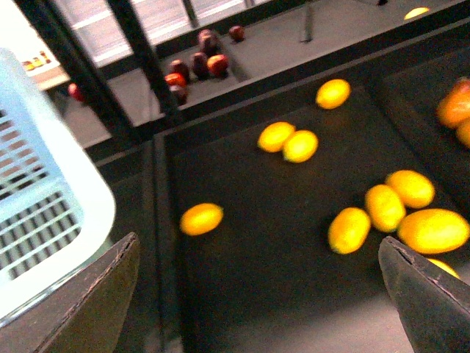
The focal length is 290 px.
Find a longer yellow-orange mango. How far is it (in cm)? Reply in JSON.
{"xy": [433, 230], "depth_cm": 43.0}
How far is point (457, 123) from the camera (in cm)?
58.3
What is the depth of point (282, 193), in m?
0.616
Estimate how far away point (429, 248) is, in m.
0.431
